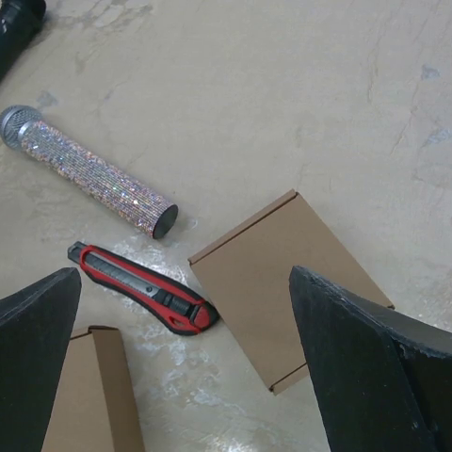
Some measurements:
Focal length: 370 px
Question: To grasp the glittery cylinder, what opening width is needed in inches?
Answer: 1.3 inches, roughly.

